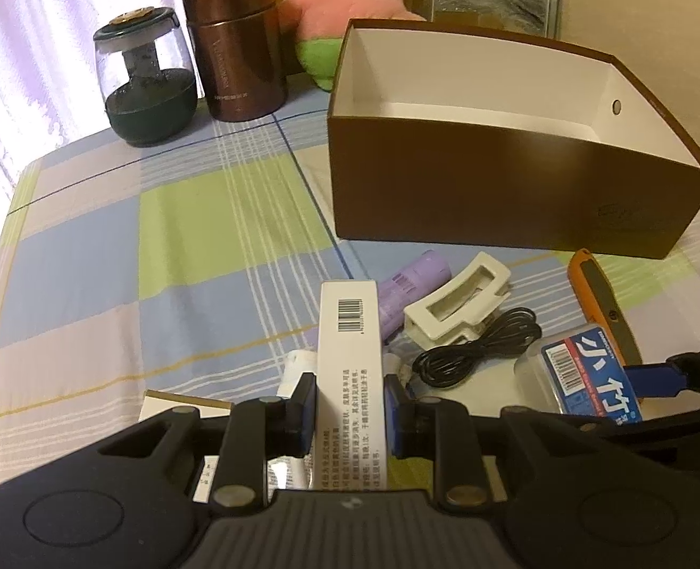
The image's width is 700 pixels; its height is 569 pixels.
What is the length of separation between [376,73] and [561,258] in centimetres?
30.4

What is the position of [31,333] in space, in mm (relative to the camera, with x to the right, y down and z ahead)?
(-292, 44, 274)

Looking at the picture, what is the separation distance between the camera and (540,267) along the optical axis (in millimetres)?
311

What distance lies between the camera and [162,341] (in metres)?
0.28

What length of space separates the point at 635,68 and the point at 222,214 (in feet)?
1.87

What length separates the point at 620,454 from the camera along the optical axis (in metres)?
0.06

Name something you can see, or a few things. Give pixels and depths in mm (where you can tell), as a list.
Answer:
- barcode (350, 315): 165 mm
- glass jar (144, 81)

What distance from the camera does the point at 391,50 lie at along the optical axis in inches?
16.00

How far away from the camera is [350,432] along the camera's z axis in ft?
0.43

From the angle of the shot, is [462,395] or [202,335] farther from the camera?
[202,335]

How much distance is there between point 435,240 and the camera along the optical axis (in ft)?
1.07

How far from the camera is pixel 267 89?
44.2 cm

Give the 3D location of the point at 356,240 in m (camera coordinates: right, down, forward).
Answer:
(0.005, -0.037, 0.333)

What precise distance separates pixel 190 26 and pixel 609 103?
52.3cm

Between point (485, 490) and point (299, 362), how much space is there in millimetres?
185

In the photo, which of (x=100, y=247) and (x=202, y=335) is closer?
(x=202, y=335)

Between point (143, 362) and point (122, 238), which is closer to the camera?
point (143, 362)

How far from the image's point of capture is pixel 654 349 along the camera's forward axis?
25.8 centimetres
